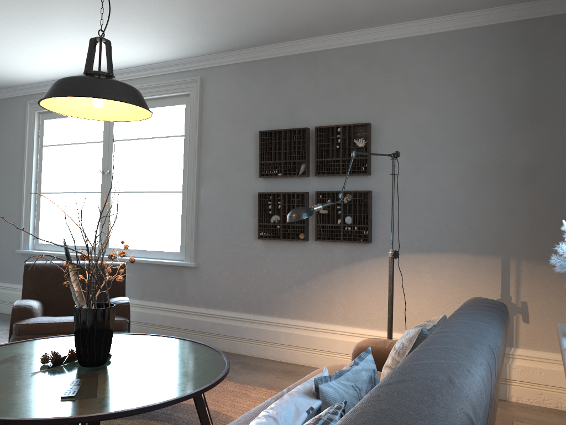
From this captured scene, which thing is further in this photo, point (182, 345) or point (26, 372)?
point (182, 345)

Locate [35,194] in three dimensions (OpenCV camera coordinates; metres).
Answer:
(-2.96, -0.18, 5.86)

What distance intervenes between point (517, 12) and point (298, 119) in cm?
182

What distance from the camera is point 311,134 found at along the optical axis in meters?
4.18

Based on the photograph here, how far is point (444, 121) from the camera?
368 centimetres

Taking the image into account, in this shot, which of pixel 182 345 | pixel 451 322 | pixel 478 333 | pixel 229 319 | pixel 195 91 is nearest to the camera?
pixel 478 333

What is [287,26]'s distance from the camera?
154 inches

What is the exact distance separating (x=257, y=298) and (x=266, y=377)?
796 millimetres

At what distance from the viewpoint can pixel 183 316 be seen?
4.69 metres

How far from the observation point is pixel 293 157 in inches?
165

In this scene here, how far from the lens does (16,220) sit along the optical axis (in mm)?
5948

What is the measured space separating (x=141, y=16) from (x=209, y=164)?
142cm

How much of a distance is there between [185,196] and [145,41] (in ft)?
4.80

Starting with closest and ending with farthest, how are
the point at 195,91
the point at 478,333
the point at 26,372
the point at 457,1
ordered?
the point at 478,333 → the point at 26,372 → the point at 457,1 → the point at 195,91

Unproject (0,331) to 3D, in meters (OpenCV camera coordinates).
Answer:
(-2.87, 1.24, 4.98)

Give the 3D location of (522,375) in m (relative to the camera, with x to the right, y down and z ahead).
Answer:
(1.62, 1.13, 3.32)

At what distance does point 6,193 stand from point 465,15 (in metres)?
5.49

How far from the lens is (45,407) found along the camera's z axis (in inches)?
68.2

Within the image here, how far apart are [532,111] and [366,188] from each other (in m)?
1.29

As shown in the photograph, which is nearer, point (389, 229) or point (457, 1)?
point (457, 1)

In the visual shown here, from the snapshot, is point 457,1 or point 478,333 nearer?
point 478,333

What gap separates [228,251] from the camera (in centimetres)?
451

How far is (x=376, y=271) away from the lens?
386 cm
